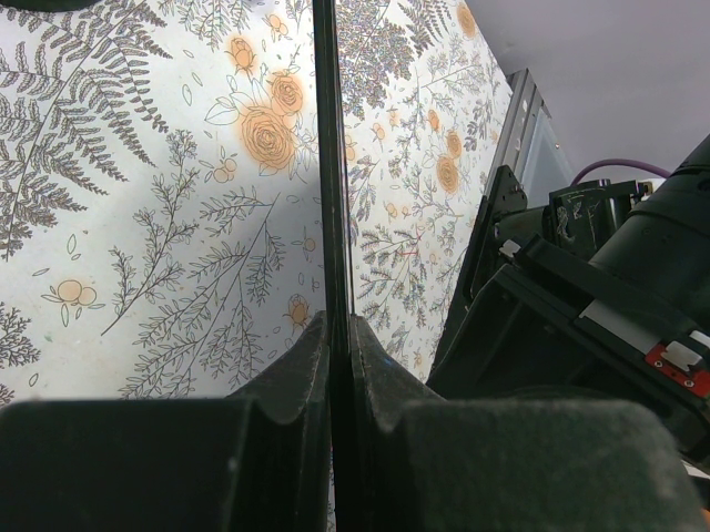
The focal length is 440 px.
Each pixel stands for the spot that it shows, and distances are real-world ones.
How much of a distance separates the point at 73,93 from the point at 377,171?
223 mm

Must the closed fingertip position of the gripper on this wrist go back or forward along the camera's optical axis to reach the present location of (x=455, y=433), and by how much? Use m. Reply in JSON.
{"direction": "back", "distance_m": 0.116}

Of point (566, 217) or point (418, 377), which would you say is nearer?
point (418, 377)

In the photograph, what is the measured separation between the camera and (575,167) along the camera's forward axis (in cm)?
72.6

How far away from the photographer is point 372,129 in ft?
1.202

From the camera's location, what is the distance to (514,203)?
0.532 meters

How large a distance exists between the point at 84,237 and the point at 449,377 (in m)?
0.191

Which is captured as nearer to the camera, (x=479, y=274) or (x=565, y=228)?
(x=565, y=228)

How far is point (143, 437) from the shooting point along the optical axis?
3.2 cm

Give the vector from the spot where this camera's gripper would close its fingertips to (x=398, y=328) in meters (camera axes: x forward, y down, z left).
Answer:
(0.212, 0.030, -0.045)

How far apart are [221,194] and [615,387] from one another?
220mm

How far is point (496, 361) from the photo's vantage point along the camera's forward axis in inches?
7.93

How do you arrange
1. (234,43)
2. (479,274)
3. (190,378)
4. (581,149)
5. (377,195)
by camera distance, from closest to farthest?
(190,378)
(234,43)
(377,195)
(479,274)
(581,149)

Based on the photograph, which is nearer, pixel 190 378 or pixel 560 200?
pixel 190 378

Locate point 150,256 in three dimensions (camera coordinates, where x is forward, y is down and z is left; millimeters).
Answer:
(227, -7, 103)

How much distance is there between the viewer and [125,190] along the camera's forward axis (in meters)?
0.222

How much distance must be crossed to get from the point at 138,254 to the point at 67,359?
0.059m

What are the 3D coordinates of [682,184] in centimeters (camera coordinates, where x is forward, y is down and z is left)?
(17.2, -3.4, -13.5)

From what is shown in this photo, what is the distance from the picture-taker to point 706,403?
0.137 meters

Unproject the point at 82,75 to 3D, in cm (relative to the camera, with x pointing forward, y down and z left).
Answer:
(21.3, -9.6, 13.1)

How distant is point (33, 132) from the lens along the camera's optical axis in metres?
0.196

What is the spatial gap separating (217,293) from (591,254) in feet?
1.090

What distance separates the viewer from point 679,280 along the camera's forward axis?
159 millimetres

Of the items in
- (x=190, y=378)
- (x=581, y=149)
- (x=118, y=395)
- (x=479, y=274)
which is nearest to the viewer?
(x=118, y=395)

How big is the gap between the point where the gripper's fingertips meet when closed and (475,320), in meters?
0.094

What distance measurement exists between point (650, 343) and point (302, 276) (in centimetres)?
20.1

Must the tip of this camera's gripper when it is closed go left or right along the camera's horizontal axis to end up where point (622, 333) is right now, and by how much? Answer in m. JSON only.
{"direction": "right", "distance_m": 0.101}
